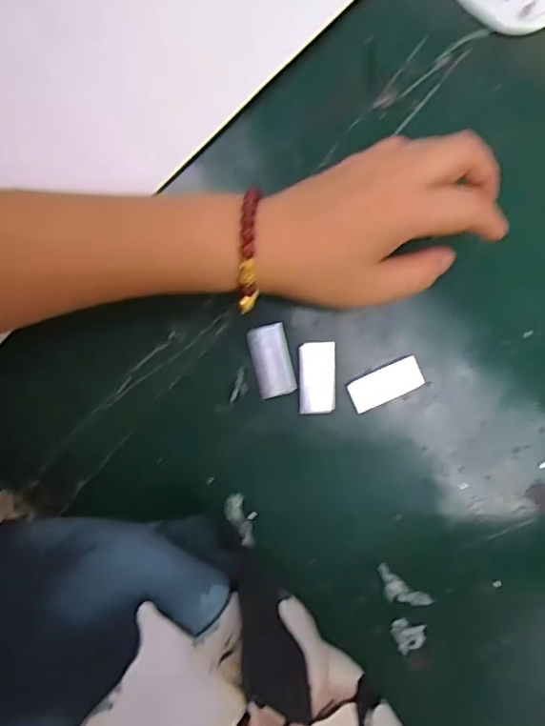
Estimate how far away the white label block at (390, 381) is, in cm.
33.1
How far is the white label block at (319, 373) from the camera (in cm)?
32.9
